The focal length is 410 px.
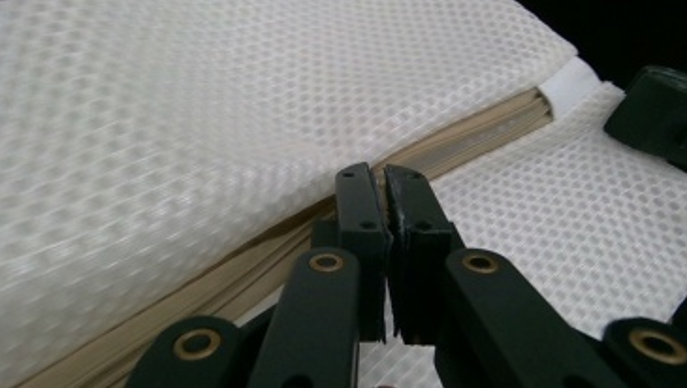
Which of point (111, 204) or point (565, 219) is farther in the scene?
point (565, 219)

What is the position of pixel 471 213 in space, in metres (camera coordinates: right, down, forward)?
(0.043, 0.007, 0.138)

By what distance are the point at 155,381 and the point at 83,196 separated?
0.180 ft

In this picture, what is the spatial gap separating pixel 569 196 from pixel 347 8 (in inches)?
4.39

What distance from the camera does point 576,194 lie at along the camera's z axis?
0.15 m

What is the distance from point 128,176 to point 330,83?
77mm

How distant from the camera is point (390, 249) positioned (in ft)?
0.28

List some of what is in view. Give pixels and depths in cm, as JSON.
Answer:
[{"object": "beige zipper", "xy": [249, 266], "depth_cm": 9.8}]

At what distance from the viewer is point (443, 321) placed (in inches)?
3.05

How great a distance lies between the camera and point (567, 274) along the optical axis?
12.7 centimetres

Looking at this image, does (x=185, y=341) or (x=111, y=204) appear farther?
(x=111, y=204)

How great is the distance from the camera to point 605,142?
0.16 m

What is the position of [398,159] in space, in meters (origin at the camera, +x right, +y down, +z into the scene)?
(0.017, -0.011, 0.127)

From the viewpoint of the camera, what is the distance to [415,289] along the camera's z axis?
0.268 ft

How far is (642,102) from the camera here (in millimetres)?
138

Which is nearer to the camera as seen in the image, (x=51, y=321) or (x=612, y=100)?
(x=51, y=321)

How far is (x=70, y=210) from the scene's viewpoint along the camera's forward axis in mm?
87

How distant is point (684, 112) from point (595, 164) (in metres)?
0.03
